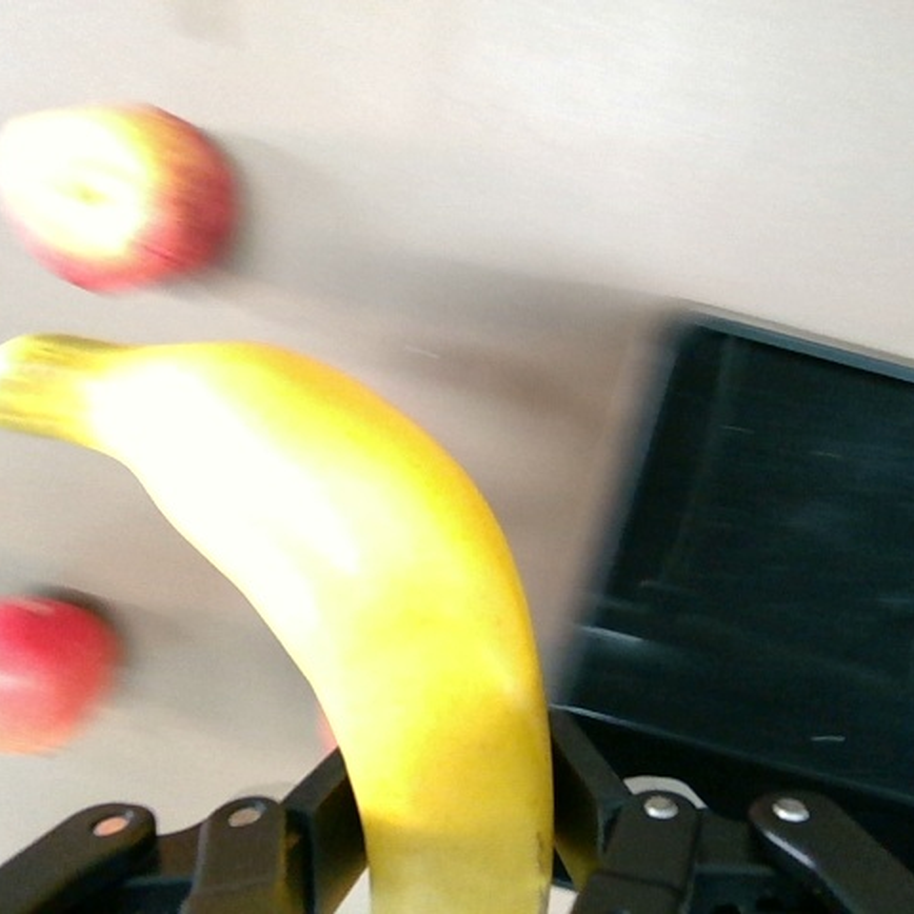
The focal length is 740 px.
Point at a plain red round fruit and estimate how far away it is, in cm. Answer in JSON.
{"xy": [16, 673], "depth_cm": 36.0}
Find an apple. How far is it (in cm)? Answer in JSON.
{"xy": [113, 198], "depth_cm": 27.2}
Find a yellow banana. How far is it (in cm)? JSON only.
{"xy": [341, 572], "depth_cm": 10.6}
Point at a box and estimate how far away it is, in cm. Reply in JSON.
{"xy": [854, 553], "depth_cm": 34.4}
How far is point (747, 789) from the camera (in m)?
0.38
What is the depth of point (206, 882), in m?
0.09
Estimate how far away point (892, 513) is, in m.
0.34
